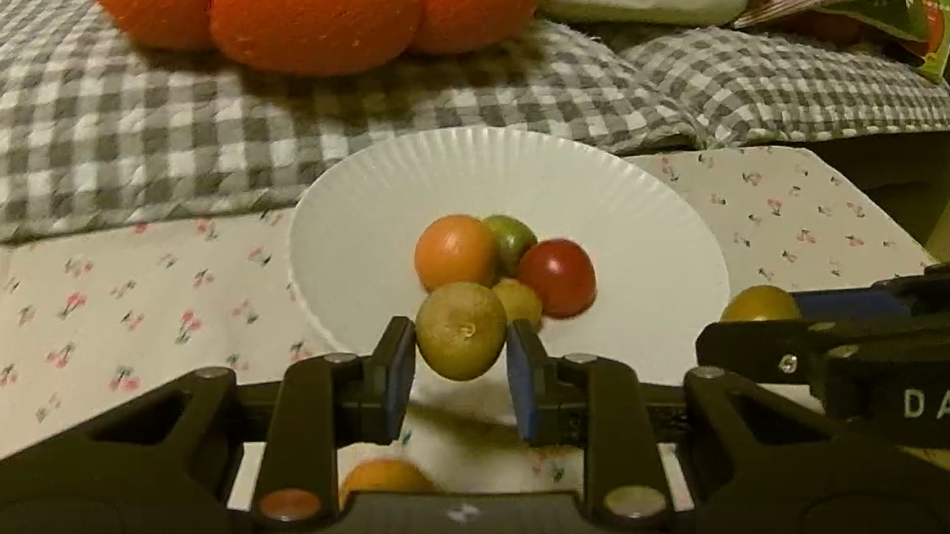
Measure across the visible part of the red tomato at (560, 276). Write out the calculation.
Physical span ≈ 4.0 cm
Edge pixels: (536, 245), (586, 310)
Span in pixels = sqrt((586 - 536)^2 + (310 - 245)^2) = 82 px
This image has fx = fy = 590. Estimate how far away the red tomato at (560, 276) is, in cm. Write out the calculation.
Depth = focal length * physical span / span in pixels = 590 * 4.0 / 82 = 28.8 cm
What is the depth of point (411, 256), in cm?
29.7
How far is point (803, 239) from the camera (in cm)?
35.7
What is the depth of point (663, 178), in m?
0.386
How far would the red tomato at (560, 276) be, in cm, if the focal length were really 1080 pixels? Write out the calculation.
Depth = focal length * physical span / span in pixels = 1080 * 4.0 / 82 = 52.7 cm
